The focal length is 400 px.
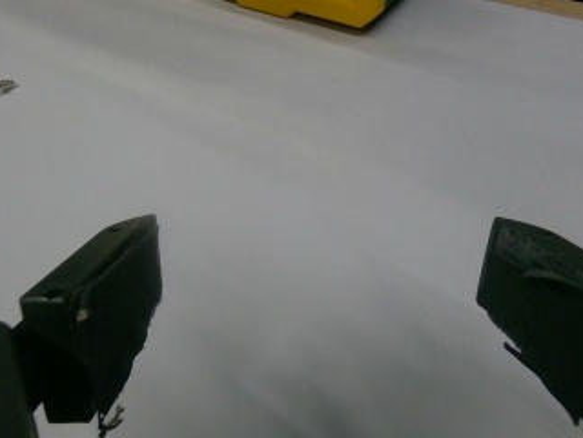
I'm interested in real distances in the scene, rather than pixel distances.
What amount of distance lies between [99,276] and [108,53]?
0.288 m

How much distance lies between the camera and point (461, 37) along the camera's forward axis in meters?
0.310

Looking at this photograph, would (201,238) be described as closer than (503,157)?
Yes

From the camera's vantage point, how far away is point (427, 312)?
6.49 inches

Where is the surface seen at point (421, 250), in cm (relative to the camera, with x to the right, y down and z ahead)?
(6.0, 1.5, 18.4)

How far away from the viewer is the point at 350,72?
0.280m

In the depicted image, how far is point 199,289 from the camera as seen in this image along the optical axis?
0.171 m

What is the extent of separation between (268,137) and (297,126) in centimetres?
2.0

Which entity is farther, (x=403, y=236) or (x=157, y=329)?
(x=403, y=236)

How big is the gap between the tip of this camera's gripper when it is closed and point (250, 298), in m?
0.065

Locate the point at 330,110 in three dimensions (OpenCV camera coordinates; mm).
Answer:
(25, -69, 252)

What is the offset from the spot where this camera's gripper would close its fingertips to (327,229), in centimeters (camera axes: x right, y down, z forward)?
(1.2, -0.4, 7.9)

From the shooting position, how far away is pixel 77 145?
231mm

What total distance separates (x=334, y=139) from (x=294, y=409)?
0.150 metres

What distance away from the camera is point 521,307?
0.081 meters

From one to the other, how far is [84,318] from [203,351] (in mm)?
97

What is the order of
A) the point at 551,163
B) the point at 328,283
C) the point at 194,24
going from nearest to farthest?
the point at 328,283 → the point at 551,163 → the point at 194,24

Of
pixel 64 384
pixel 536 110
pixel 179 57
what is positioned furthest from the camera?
pixel 179 57

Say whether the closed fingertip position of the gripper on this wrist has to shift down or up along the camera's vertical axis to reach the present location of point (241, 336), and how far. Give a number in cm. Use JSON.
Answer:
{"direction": "down", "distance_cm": 3.9}

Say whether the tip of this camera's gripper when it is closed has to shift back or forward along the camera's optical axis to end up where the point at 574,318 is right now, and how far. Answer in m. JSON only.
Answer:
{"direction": "back", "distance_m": 0.043}

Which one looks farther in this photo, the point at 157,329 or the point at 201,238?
the point at 201,238

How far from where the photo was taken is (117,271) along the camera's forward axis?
0.241ft

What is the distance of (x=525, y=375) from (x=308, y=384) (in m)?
0.081

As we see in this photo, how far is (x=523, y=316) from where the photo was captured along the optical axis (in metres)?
0.080

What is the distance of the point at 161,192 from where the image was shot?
0.676ft

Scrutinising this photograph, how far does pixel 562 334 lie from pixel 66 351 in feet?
0.280

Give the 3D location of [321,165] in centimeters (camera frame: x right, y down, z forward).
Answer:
(1.6, -3.0, 22.0)
